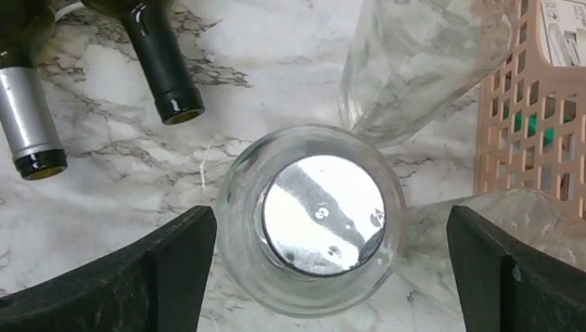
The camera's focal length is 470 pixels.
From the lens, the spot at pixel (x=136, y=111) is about 37 cm away.
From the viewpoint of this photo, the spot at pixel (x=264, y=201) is 12 cm away.
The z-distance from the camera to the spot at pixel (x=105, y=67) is 37 cm.
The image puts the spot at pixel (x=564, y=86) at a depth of 24 cm.
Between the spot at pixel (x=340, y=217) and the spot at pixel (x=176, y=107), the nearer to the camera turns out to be the spot at pixel (x=340, y=217).
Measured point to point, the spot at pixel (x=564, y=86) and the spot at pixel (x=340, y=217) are 19 cm apart.
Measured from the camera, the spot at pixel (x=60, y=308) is 8 cm away.
